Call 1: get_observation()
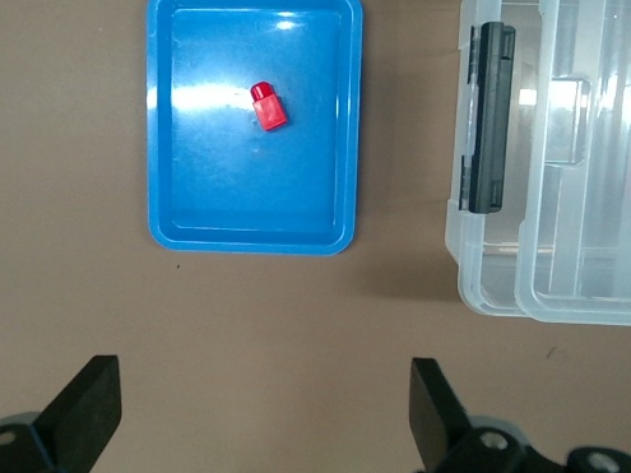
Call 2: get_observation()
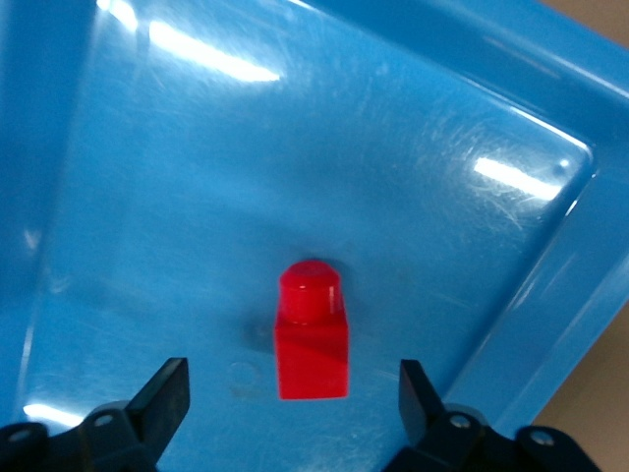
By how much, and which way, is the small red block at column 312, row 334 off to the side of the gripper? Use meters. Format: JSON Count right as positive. {"right_m": 0.008}
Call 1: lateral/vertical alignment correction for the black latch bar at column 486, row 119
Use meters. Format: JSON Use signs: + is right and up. {"right_m": 0.188, "up_m": 0.112}
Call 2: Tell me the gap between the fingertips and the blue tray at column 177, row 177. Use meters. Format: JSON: {"answer_m": 0.102}
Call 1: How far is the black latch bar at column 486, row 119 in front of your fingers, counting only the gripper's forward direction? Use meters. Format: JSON {"answer_m": 0.308}
